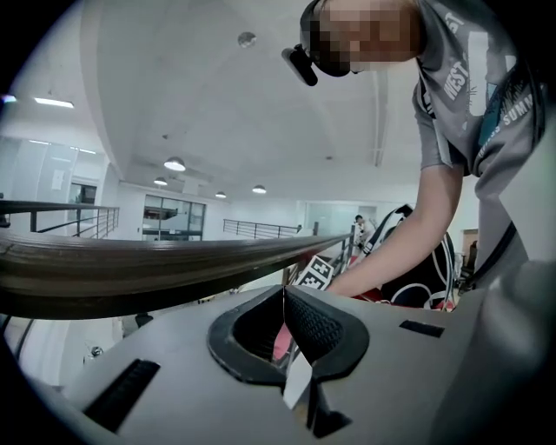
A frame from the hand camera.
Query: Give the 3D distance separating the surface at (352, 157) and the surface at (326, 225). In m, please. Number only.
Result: 3.399
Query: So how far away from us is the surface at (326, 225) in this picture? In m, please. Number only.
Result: 6.412
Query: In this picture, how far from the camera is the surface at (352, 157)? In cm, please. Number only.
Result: 409.6
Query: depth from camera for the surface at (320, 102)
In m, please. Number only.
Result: 2.225
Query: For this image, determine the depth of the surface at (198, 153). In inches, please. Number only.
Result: 172.4
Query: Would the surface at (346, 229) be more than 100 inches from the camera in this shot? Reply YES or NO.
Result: YES
